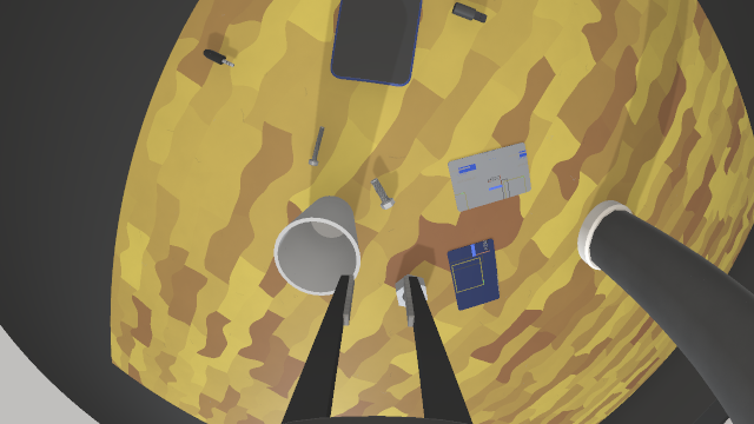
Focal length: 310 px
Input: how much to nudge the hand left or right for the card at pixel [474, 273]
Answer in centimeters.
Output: right 10.8 centimeters
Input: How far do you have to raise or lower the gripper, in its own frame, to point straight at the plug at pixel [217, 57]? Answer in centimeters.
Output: up 14.8 centimeters
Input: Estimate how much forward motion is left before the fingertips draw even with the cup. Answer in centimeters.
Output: roughly 12.1 centimeters
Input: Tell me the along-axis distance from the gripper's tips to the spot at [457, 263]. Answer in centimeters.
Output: roughly 14.9 centimeters
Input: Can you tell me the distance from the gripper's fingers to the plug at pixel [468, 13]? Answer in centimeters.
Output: roughly 24.3 centimeters
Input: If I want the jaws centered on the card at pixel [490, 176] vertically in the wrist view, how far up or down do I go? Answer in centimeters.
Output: up 2.4 centimeters
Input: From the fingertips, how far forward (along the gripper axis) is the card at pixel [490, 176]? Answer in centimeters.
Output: roughly 15.0 centimeters
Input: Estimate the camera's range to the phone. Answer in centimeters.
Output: roughly 24.3 centimeters
